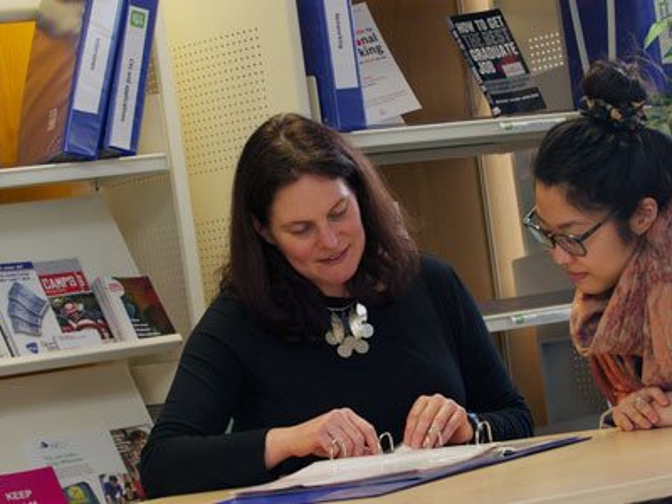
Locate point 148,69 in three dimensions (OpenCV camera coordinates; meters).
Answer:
(-0.39, -0.38, 3.15)

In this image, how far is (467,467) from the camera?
188 centimetres

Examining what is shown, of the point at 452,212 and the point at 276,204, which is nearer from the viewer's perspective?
the point at 276,204

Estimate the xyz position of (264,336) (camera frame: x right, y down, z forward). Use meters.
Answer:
(-0.12, 0.14, 2.54)

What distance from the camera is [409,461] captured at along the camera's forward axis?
195 cm

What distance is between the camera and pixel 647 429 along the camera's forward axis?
211 cm

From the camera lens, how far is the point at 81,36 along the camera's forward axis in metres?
3.02

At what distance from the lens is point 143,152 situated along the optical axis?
325cm

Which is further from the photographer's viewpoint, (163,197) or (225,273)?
(163,197)

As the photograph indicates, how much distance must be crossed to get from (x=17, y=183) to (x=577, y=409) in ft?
4.91

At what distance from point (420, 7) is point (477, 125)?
1.76ft

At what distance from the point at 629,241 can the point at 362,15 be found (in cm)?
135

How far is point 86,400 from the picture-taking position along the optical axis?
3.18 metres

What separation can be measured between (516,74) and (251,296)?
3.72ft

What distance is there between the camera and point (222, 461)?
2.29 metres

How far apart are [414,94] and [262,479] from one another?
1.43m

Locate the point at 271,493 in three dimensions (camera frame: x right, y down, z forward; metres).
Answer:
(-0.08, 0.30, 1.86)

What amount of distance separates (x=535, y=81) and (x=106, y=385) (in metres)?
1.26

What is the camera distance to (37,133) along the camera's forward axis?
3.13 meters

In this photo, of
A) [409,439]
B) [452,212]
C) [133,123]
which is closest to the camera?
[409,439]

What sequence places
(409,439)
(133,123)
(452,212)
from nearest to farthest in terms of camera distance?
(409,439)
(133,123)
(452,212)

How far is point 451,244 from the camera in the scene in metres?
3.78

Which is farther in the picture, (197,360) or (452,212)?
(452,212)
